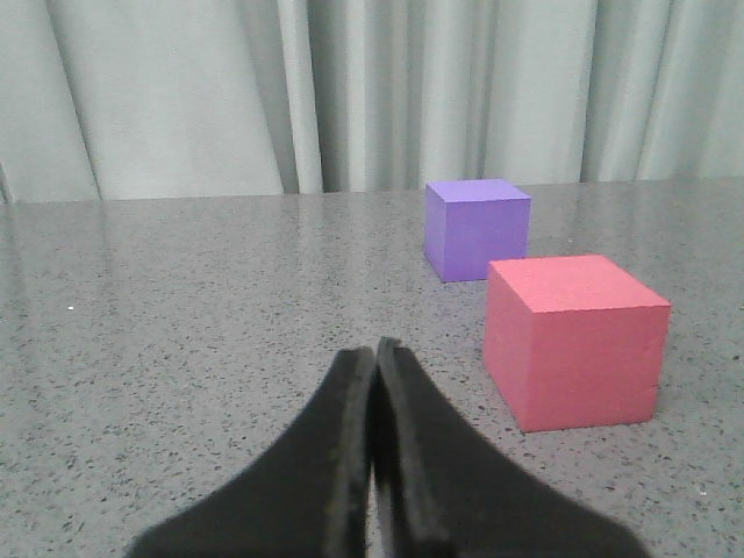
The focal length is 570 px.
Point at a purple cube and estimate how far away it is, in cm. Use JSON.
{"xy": [476, 227], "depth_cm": 39.5}
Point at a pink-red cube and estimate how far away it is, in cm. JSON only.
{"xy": [574, 340], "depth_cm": 23.8}
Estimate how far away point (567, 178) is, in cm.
68.3
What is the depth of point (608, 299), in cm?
24.2
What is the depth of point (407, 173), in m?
0.69
